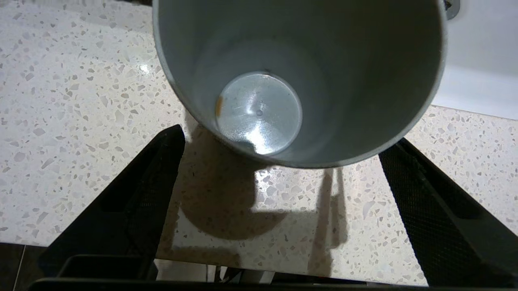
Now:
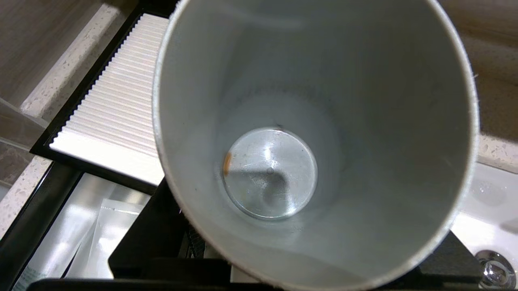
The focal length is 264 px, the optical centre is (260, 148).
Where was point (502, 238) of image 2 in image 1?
out of view
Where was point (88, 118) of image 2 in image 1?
out of view
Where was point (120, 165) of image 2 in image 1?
out of view
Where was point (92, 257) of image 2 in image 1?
out of view
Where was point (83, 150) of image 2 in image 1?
out of view
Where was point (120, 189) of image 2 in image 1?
out of view
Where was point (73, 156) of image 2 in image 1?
out of view
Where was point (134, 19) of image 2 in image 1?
out of view
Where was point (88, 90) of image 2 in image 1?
out of view
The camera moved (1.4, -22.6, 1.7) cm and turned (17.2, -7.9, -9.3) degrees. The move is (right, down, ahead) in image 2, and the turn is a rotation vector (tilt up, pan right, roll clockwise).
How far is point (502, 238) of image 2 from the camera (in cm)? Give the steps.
In image 1: out of view, so can't triangulate
Depth ~ 36.0 cm
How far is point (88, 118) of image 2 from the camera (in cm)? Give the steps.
In image 1: out of view, so can't triangulate
Depth ~ 21.8 cm
